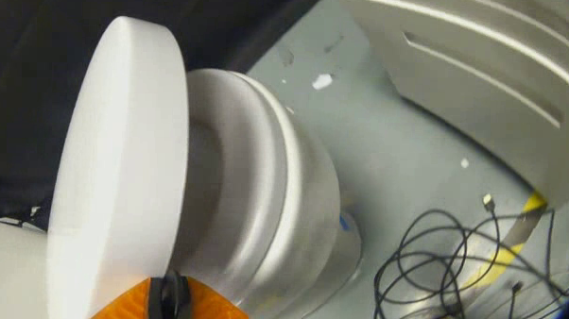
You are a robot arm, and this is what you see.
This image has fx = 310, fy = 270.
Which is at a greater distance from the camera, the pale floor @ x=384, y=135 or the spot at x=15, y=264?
The pale floor @ x=384, y=135
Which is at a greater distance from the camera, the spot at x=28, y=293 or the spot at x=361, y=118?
The spot at x=361, y=118
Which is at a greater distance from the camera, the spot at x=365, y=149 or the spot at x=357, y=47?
The spot at x=357, y=47
